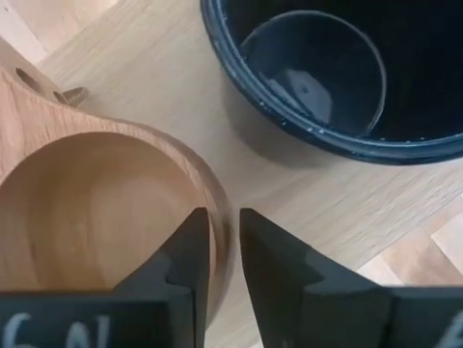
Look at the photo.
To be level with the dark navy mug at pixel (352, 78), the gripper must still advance 84 millimetres.
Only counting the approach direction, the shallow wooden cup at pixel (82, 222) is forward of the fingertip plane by 25 millimetres.
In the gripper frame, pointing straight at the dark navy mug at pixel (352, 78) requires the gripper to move up.
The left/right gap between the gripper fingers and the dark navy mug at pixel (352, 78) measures 76 millimetres right.
